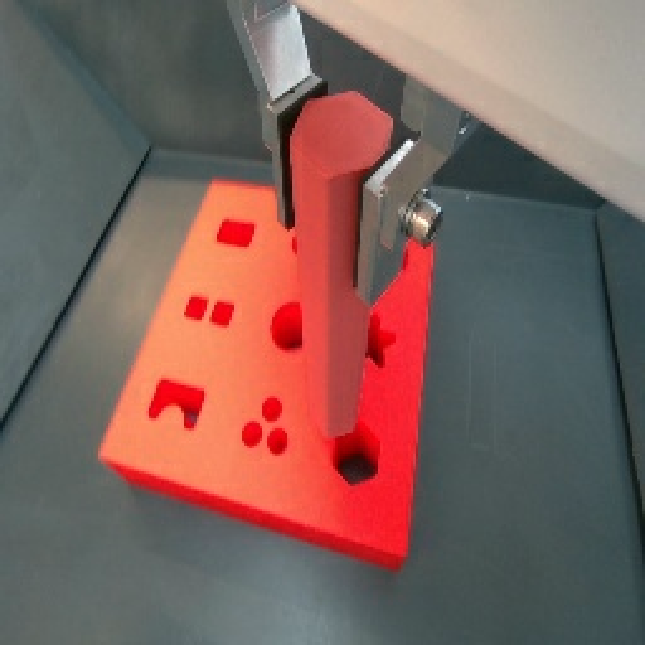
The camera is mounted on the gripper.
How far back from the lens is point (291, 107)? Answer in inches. The camera is 5.1 in from point (291, 107).
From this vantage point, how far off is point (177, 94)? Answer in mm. The camera is 467 mm from point (177, 94).
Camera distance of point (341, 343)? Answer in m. I'd estimate 0.175 m.
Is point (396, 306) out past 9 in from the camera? yes
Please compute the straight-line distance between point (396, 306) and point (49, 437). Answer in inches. Straight line: 12.7 in.
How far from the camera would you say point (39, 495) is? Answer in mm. 331 mm or so.
